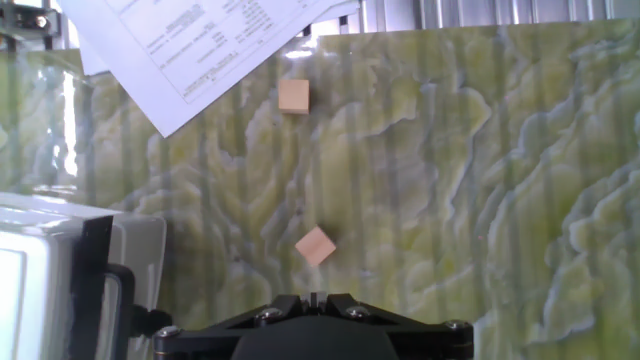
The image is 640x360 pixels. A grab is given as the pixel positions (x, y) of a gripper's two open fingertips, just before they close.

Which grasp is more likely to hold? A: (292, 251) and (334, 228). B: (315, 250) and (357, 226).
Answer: A

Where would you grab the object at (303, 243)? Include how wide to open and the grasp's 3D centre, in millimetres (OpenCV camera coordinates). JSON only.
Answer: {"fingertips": [[297, 260], [334, 227]], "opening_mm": 51, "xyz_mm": [-7, 70, 465]}

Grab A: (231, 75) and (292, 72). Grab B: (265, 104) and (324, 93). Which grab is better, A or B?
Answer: B

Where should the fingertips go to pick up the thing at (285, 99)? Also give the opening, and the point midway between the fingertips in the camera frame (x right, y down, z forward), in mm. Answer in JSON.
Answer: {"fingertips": [[270, 99], [319, 100]], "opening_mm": 51, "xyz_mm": [-29, -80, 470]}

